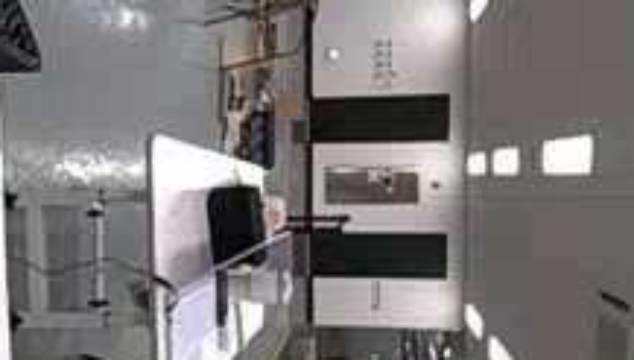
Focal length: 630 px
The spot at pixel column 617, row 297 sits 164 inches from the camera.
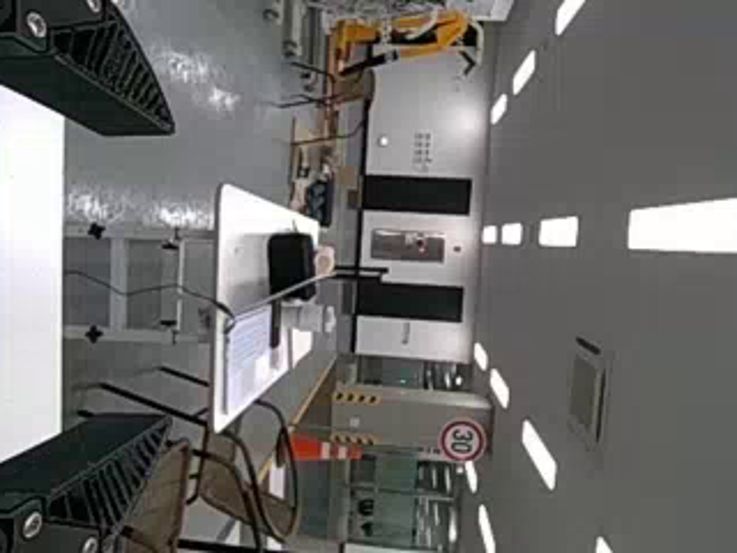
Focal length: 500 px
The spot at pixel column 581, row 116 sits 181 inches from the camera.
